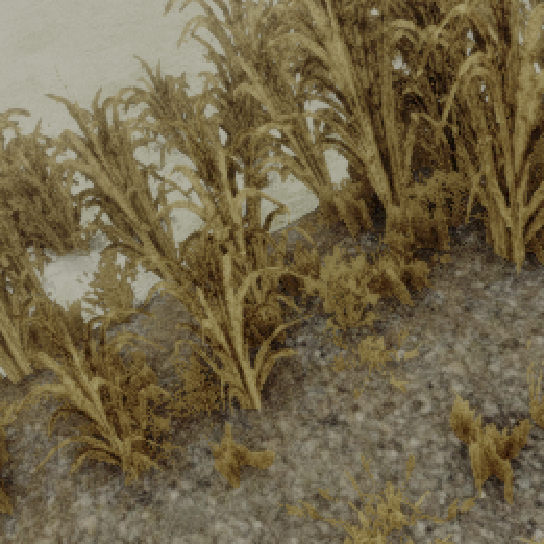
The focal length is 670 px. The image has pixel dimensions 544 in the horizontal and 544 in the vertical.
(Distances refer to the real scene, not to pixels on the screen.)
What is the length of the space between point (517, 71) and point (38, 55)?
28.8 feet

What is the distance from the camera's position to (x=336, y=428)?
371cm

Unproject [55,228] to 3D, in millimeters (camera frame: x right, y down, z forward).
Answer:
(-1844, -364, 5501)

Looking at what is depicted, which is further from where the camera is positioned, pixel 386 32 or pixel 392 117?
pixel 392 117

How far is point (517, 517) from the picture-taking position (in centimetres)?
331

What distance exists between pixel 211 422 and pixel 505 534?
1400 mm

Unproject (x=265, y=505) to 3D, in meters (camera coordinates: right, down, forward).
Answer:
(-0.07, 1.04, 3.50)

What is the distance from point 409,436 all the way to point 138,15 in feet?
29.3

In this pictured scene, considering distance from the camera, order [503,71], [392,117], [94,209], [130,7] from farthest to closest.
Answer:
[130,7]
[94,209]
[392,117]
[503,71]

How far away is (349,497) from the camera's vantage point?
347cm

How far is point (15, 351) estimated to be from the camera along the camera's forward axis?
4375 mm

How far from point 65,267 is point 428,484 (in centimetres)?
342

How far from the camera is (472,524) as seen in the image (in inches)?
131

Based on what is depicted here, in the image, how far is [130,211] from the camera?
4947 mm

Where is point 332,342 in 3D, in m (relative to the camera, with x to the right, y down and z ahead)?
(0.30, 0.35, 4.07)

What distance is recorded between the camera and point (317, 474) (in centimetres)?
356

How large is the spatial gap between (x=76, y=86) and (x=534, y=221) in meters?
6.97

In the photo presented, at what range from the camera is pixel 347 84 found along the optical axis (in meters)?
3.85

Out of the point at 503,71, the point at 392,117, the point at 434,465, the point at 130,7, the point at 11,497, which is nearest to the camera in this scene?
the point at 503,71

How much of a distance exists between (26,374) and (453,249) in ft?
9.27

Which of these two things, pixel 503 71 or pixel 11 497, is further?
pixel 11 497

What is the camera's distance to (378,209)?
480 centimetres
